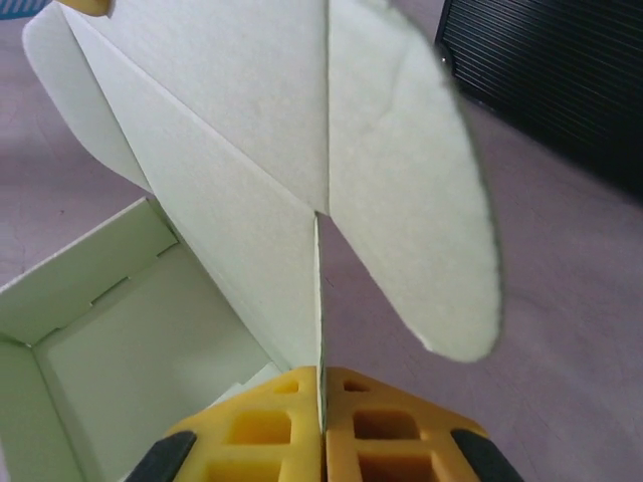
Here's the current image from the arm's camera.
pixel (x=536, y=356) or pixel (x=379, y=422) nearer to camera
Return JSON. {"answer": "pixel (x=379, y=422)"}
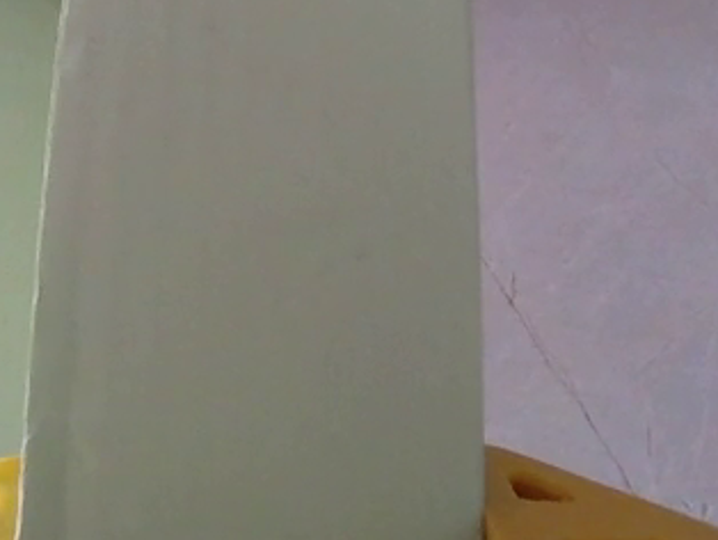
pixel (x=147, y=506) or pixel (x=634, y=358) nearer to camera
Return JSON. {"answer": "pixel (x=147, y=506)"}
